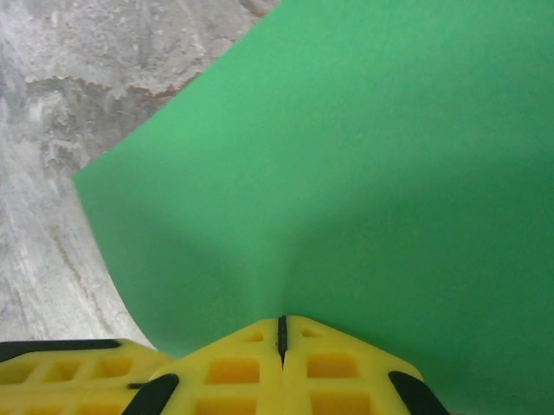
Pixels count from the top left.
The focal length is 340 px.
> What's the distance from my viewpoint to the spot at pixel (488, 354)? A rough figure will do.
Approximately 64 millimetres.
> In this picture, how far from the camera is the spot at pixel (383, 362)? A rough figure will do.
Approximately 66 millimetres.
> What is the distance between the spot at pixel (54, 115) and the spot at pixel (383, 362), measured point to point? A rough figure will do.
Approximately 268 millimetres.
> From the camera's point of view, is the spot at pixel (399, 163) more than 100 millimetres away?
No.
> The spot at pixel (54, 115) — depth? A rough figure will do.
Approximately 239 millimetres.
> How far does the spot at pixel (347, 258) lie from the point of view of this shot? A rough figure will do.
Approximately 80 millimetres.
